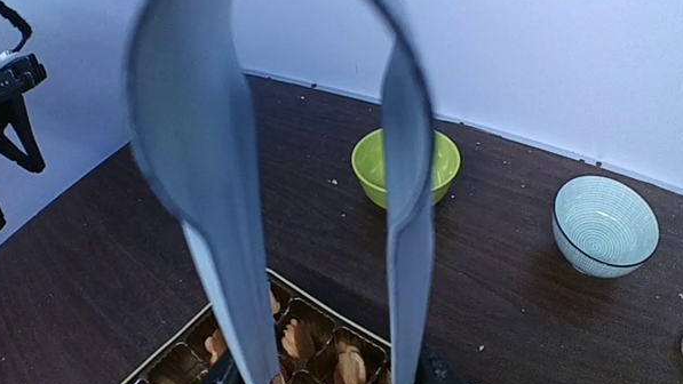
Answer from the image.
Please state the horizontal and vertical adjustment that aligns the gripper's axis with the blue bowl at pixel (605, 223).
Right by 0.280 m, down by 0.101 m.
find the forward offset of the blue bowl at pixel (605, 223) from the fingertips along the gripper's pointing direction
About 0.202 m.
